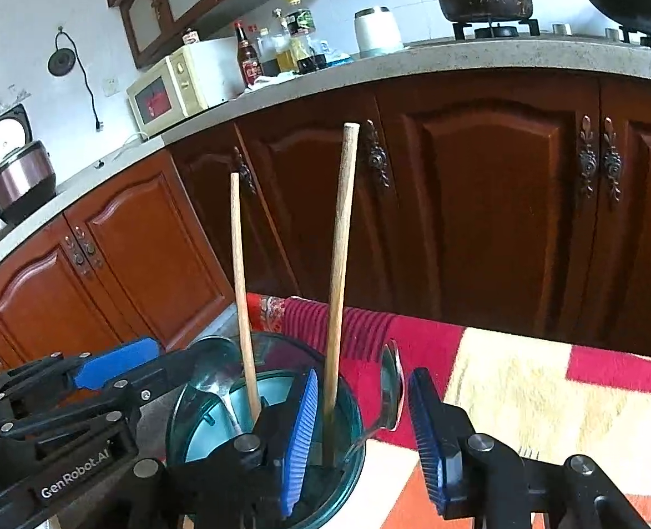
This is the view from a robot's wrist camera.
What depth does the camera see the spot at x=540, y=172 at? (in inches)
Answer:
19.2 in
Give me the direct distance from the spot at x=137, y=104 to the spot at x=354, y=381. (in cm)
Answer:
156.7 cm
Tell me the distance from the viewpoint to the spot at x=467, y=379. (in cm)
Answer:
24.9 cm
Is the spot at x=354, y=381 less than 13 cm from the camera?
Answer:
No
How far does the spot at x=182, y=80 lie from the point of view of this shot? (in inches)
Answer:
42.8 in
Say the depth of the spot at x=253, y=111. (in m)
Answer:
0.753 m
